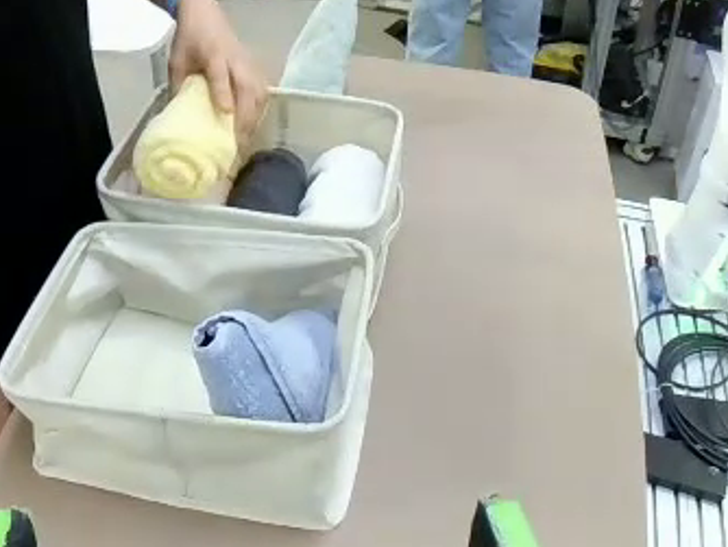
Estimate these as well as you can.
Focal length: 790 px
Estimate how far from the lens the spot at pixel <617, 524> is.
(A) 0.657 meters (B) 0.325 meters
A
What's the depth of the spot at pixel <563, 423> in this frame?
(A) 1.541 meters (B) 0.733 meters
B
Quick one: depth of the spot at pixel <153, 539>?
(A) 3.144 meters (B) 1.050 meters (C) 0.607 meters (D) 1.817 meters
C
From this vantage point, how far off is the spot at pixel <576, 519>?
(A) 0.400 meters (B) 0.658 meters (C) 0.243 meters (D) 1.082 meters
B
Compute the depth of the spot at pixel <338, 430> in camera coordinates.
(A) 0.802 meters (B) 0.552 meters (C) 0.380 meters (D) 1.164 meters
B
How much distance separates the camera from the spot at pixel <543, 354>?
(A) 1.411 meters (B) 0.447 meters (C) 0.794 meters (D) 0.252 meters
C
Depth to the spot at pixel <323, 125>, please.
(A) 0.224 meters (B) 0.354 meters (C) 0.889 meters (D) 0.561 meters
C
